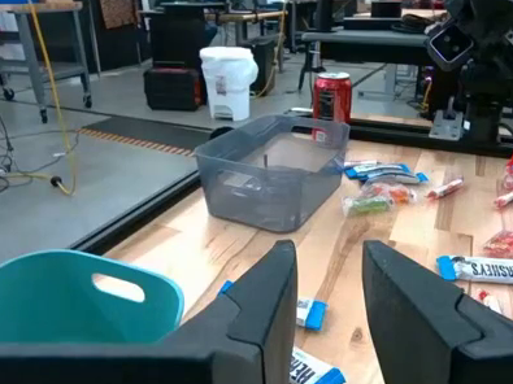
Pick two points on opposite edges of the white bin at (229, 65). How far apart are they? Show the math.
Actual size ≈ 63.6 cm
Edge pixels: (229, 47), (229, 117)
Apparent size = 117 − 47 = 70 px
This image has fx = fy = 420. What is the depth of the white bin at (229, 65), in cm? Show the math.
Distance from the camera = focal length × actual size ÷ apparent size = 420 × 63.6 ÷ 70 = 381.6 cm
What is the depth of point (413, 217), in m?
0.515
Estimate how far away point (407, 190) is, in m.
0.571
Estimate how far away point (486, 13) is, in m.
0.480
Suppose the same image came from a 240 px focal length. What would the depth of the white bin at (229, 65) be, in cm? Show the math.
Distance from the camera = focal length × actual size ÷ apparent size = 240 × 63.6 ÷ 70 = 218.1 cm
